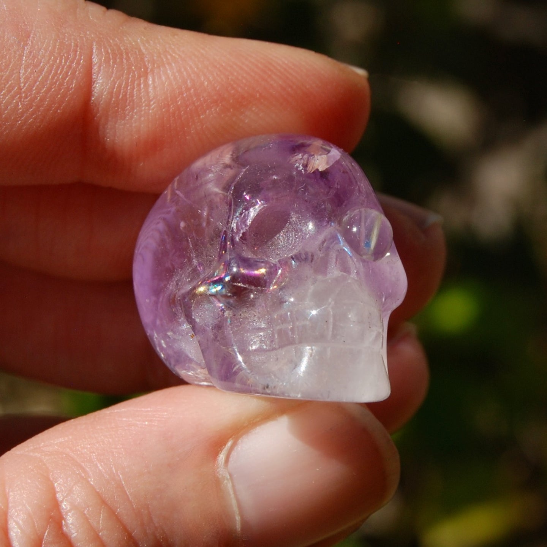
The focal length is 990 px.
measured distance pixel x=252, y=180 to the mini amethyst crystal skull at pixel x=271, y=273 - 1.0 cm.
the mini amethyst crystal skull distance to camera - 10.1 cm.
more distant of pixel x=345, y=177 / pixel x=32, y=270 - Pixel x=32, y=270.
pixel x=58, y=111 to pixel x=32, y=270 dist - 3.1 cm.
distance from camera to pixel x=252, y=180 - 10.3 cm.
